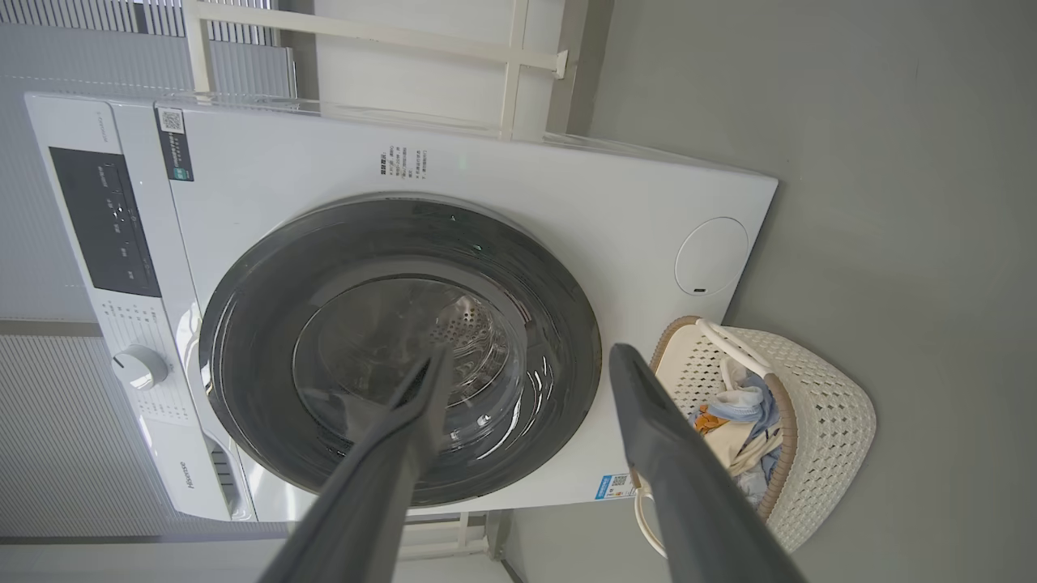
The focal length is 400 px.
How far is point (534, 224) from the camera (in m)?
0.445
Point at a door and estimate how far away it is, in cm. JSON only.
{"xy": [398, 347], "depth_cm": 53.2}
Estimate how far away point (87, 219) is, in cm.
38.0
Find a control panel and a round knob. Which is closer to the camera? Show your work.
Control panel: pixel (101, 218), depth ≈ 37.9 cm
Round knob: pixel (140, 367), depth ≈ 44.3 cm
Compare the depths: 37.9 < 44.3
Closer: control panel
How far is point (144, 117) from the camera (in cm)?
34.3
